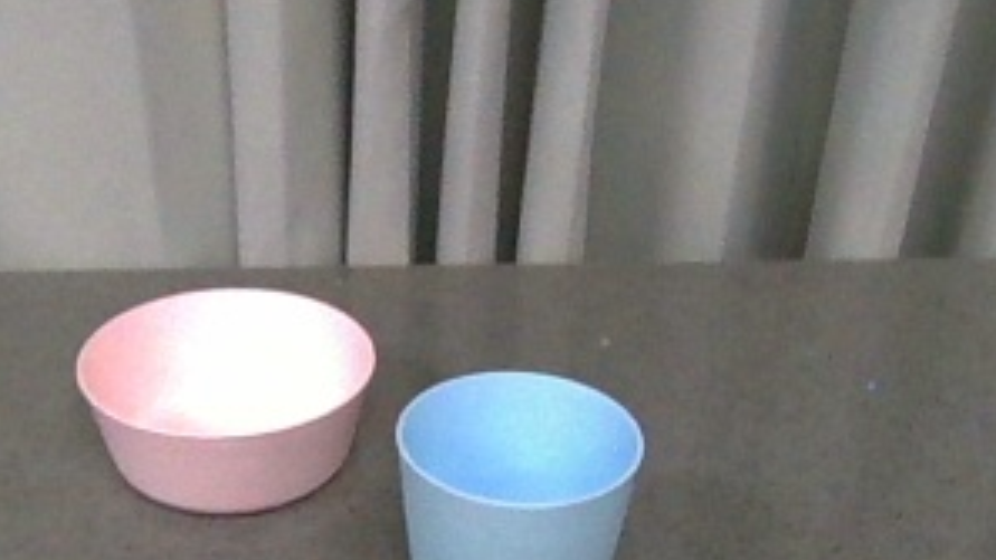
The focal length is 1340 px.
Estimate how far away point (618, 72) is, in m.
0.654
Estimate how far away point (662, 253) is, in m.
0.721
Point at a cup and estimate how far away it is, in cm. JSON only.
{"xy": [514, 457], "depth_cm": 45.8}
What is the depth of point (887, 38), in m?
0.644
